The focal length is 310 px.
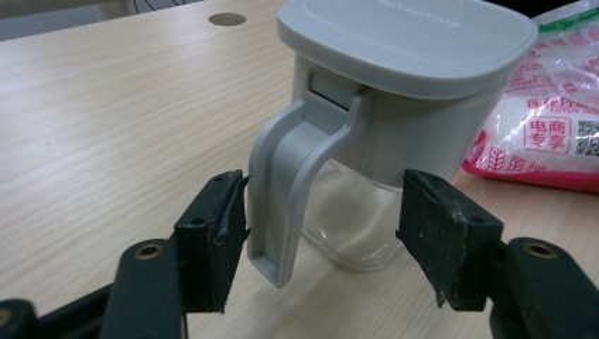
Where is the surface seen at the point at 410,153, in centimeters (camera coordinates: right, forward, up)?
(3.0, 8.4, 0.5)

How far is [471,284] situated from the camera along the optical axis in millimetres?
73

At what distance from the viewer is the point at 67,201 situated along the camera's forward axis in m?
0.179

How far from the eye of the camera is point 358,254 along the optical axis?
6.66 inches

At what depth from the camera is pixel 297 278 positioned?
15.7 centimetres

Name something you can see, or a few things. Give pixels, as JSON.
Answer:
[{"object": "grey lid", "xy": [406, 34]}]

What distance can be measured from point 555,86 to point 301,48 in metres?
0.216

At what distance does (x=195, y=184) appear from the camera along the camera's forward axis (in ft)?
0.646

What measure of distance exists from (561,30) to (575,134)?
0.165 meters

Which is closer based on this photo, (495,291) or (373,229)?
(495,291)

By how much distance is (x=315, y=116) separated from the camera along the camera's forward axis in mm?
98

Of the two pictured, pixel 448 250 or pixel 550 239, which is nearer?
pixel 448 250

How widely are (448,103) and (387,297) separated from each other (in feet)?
0.346

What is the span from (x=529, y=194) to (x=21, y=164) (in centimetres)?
34.2

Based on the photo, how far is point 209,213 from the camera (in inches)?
2.89

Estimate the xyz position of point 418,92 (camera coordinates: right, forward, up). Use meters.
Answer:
(0.031, 0.079, 0.020)

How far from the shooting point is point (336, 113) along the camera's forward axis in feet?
0.307

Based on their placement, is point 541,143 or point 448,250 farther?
point 541,143
